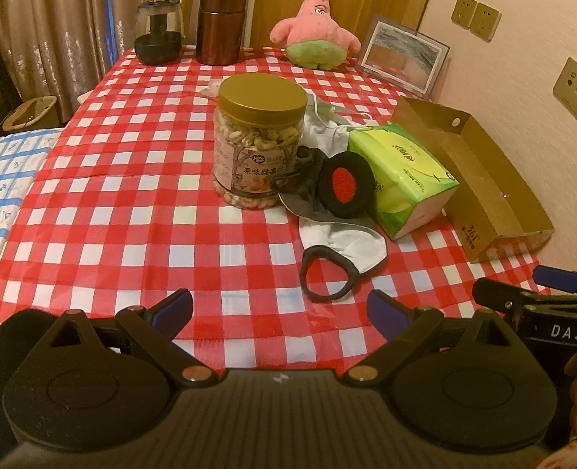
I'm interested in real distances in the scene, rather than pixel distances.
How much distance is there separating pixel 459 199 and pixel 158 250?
39.9 cm

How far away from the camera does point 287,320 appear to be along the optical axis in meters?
0.263

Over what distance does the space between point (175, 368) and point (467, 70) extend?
77.3 centimetres

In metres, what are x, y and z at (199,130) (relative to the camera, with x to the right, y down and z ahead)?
(-0.141, -0.164, 0.412)

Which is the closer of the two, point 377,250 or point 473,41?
point 377,250

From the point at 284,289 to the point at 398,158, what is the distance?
19.7 centimetres

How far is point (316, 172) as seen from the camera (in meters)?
0.329

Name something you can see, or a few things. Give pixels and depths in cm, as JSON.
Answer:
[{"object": "black earmuff", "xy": [345, 182], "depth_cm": 32.5}, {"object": "table", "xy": [109, 211], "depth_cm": 29.7}, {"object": "white mask", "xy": [349, 241], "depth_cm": 31.1}]

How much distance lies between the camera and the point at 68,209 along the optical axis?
28.4 cm

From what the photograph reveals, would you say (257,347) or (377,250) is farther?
(377,250)

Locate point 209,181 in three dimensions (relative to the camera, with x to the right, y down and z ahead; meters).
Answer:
(-0.102, -0.068, 0.353)

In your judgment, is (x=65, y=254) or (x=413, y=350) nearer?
(x=413, y=350)

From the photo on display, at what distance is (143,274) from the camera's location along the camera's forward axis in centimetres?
26.3

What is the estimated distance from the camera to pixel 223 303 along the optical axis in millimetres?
264

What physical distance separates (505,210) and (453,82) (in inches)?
14.52

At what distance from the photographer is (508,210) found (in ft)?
1.397

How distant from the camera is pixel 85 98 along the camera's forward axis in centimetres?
95.5

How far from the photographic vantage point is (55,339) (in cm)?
6.1
